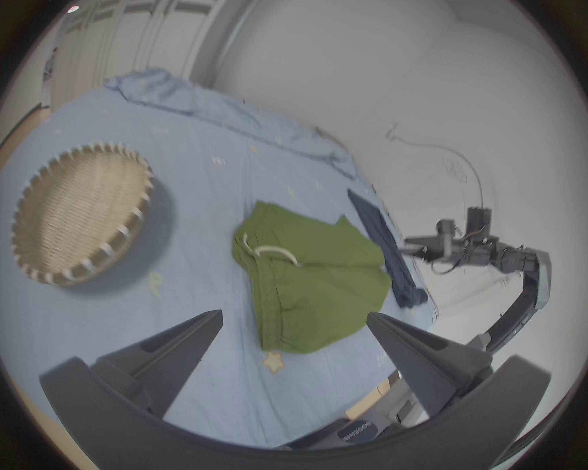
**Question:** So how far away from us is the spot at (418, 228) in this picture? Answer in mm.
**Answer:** 843mm

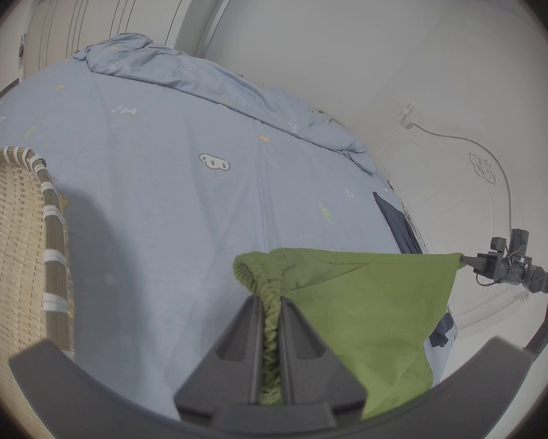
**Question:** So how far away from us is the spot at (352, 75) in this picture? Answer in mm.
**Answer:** 1055mm

